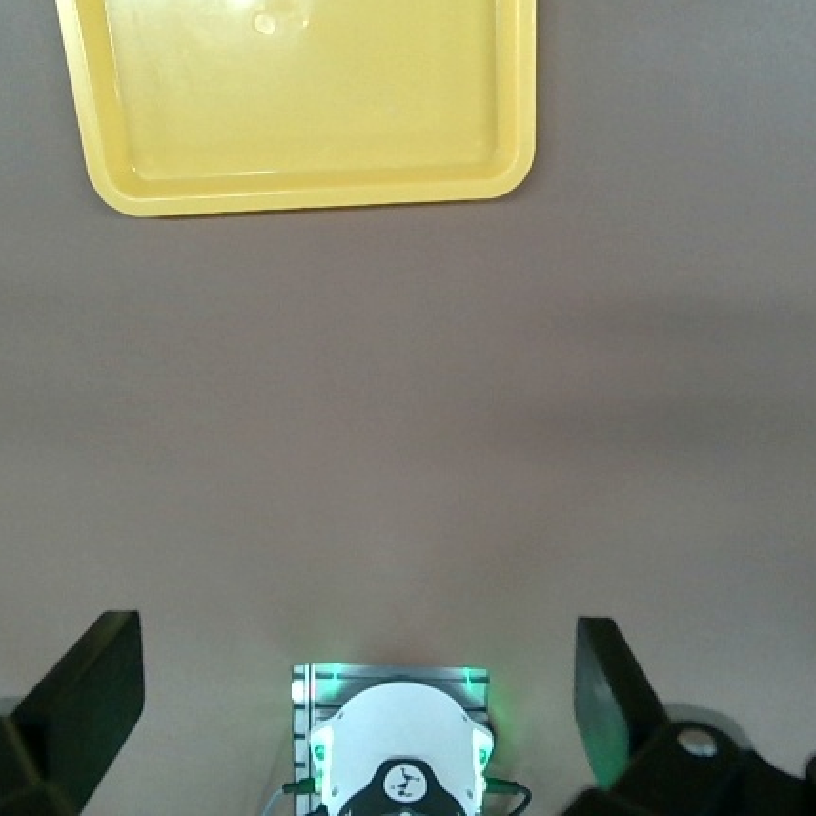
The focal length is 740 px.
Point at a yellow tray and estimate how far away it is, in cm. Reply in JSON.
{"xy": [277, 54], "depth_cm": 54.7}
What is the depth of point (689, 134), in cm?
56.9
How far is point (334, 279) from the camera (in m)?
0.601
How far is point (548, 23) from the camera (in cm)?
54.2
